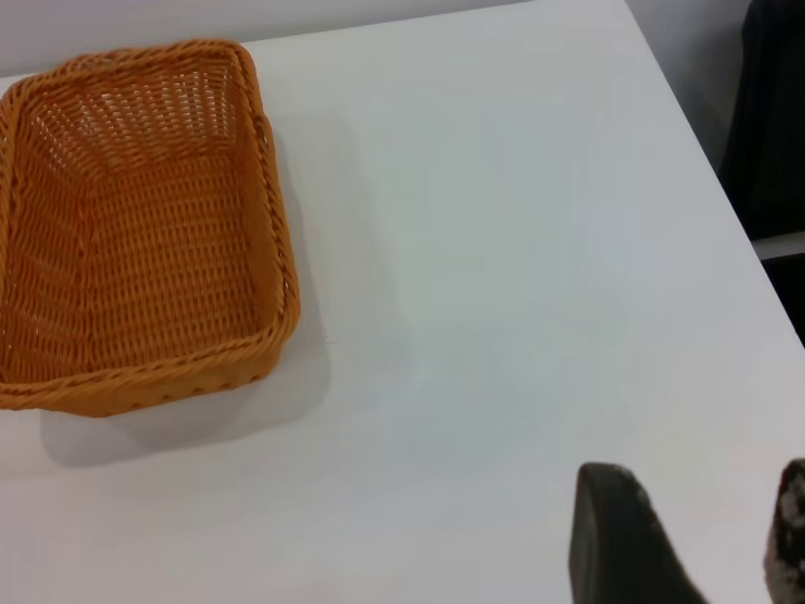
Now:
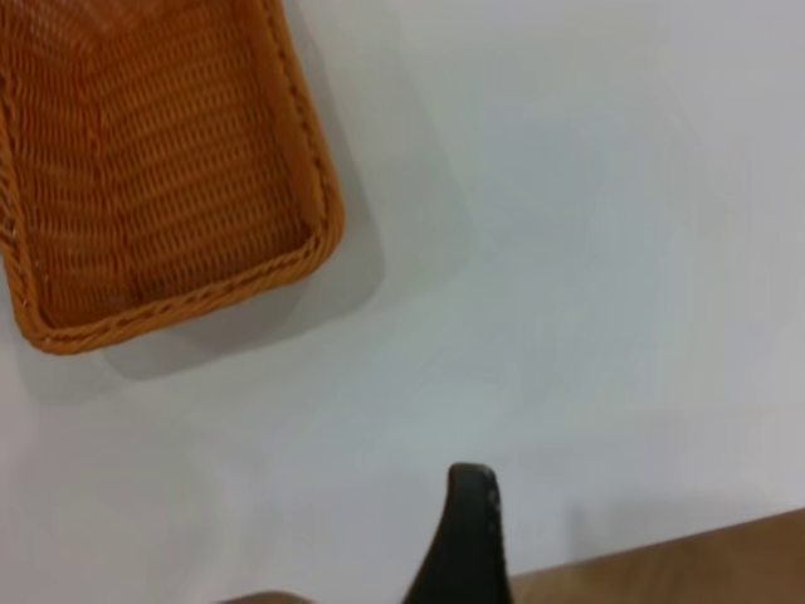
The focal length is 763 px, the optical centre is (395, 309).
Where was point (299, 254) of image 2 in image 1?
[253, 339]
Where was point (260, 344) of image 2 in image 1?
[199, 443]
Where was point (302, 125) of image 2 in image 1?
[274, 240]
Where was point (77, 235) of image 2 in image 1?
[46, 321]
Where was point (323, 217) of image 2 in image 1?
[281, 311]
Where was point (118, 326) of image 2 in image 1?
[68, 387]
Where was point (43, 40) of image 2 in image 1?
[57, 163]
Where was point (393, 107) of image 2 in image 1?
[357, 252]
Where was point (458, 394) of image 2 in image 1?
[384, 508]
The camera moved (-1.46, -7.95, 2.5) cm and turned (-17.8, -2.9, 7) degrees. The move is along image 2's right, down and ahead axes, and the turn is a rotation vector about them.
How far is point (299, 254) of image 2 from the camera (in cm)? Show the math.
In image 1: (253, 339)
Lens distortion: small
Without the rotation = (253, 339) rotated by (17.8, 2.9, -7) degrees = (279, 114)
Parallax in y = 114 - 254 = -140 px
Pixels from centre = 114 - 309 = -195 px
Depth = (focal length * move down - pixels from centre * move ahead) / parallax = (763 * (-7.95) - (-195) * 2.5) / (-140) = (-6065.85 - (-487.5)) / (-140) = -5578.35 / (-140) = 39.8 cm
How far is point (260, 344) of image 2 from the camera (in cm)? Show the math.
In image 1: (199, 443)
Lens distortion: small
Without the rotation = (199, 443) rotated by (17.8, 2.9, -7) degrees = (245, 224)
Parallax in y = 224 - 344 = -120 px
Pixels from centre = 224 - 309 = -85 px
Depth = (focal length * move down - pixels from centre * move ahead) / parallax = (763 * (-7.95) - (-85) * 2.5) / (-120) = (-6065.85 - (-212.5)) / (-120) = -5853.35 / (-120) = 48.8 cm
